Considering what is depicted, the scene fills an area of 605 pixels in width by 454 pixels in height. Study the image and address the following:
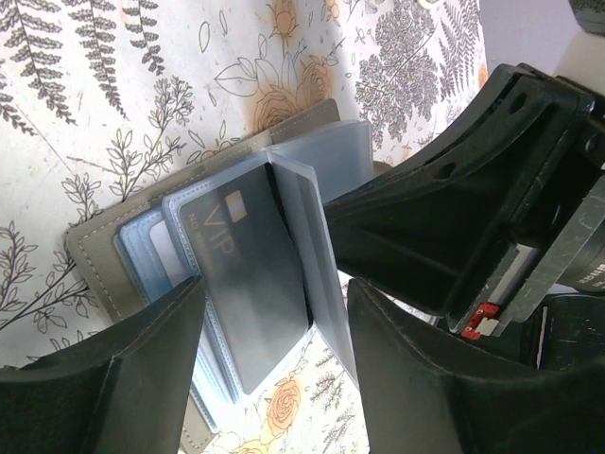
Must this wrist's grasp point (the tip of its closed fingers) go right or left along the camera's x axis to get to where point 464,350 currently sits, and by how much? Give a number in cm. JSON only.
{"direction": "right", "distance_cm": 4.2}

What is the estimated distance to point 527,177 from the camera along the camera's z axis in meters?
0.148

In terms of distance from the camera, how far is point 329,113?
0.234m

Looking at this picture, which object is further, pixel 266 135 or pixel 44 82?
pixel 266 135

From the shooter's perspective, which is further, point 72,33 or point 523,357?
point 523,357

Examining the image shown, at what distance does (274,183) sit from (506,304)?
106 mm

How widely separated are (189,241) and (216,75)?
0.234 feet

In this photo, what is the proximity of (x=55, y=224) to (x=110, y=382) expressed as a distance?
7.6cm

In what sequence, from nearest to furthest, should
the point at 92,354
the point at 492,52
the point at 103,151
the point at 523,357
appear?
1. the point at 92,354
2. the point at 103,151
3. the point at 523,357
4. the point at 492,52

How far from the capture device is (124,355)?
0.246 ft

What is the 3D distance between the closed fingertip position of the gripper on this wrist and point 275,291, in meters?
0.035

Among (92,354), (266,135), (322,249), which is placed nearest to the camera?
(92,354)

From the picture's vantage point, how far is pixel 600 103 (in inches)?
5.55

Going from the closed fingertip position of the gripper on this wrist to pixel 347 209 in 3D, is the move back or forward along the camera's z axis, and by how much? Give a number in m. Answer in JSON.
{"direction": "forward", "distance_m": 0.031}

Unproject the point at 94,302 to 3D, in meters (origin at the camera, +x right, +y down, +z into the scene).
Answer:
(-0.069, 0.025, 0.131)

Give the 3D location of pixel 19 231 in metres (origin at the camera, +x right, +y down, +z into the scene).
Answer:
(-0.082, 0.001, 0.112)

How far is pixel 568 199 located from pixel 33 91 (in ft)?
0.586

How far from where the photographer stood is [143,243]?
0.141m

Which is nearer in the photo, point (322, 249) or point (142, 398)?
point (142, 398)

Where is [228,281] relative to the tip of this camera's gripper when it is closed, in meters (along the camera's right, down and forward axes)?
(-0.020, 0.002, 0.014)

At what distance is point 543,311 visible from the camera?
354mm

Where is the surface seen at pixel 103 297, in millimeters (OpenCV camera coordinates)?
(-67, 24, 133)

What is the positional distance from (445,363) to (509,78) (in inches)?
5.04

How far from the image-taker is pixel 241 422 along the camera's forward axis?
0.189 m

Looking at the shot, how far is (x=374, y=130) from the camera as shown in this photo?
0.908ft

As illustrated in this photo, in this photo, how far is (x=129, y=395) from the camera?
0.073 metres

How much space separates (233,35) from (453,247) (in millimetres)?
130
